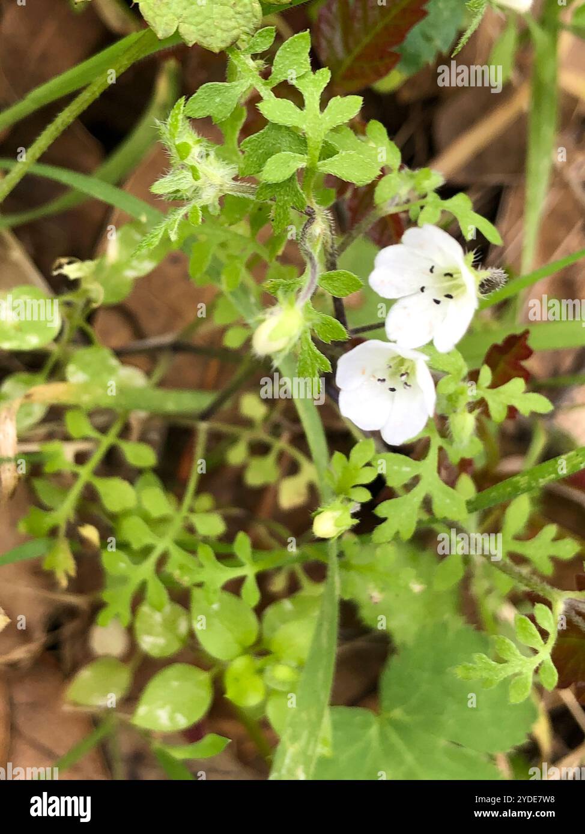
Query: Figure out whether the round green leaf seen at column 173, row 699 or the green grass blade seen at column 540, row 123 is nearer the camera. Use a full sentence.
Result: Between the green grass blade seen at column 540, row 123 and the round green leaf seen at column 173, row 699, the one closer to the camera is the round green leaf.
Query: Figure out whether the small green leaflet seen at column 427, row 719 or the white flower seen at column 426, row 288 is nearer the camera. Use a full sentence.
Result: Between the white flower seen at column 426, row 288 and the small green leaflet seen at column 427, row 719, the one closer to the camera is the white flower.
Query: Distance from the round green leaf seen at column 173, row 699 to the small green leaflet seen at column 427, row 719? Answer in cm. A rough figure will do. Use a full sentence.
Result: The direct distance between the small green leaflet seen at column 427, row 719 and the round green leaf seen at column 173, row 699 works out to 3 cm.
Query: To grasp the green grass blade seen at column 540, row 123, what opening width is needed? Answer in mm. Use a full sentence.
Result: The span of the green grass blade seen at column 540, row 123 from edge to edge is 3 mm.
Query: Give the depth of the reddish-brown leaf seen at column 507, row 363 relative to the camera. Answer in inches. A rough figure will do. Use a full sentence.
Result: Along the camera's viewing axis, the reddish-brown leaf seen at column 507, row 363 is 4 in out.
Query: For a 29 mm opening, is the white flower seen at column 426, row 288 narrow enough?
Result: yes
